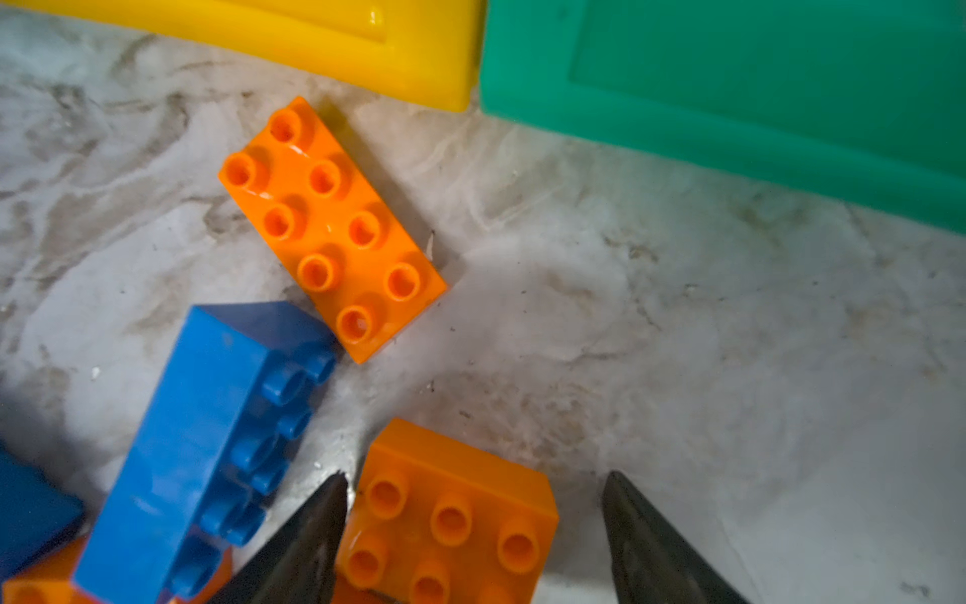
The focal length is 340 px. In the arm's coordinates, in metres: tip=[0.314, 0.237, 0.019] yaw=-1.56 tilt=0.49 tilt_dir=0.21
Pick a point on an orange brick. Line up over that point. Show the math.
Orange brick: at (449, 523)
Where the gripper would land: (477, 492)
Offset right in the image ≈ -0.005 m
Offset up in the image ≈ 0.002 m
Image right, in the arm's axes = (cos(yaw), sin(yaw)) = (cos(-1.56), sin(-1.56)) = (0.011, -1.000)
Image up, in the arm's axes = (-sin(yaw), cos(yaw)) = (1.000, 0.011)
Move = offset right × image right + offset up × image up = -0.005 × (0.011, -1.000) + 0.002 × (1.000, 0.011) = (0.002, 0.005) m
Goal = tip + move = (0.314, 0.237) + (0.002, 0.005) = (0.316, 0.242) m
Length of the move = √(0.002² + 0.005²) = 0.005 m
Lined up to begin with (within 0.02 m)? 0.005 < 0.02, so yes
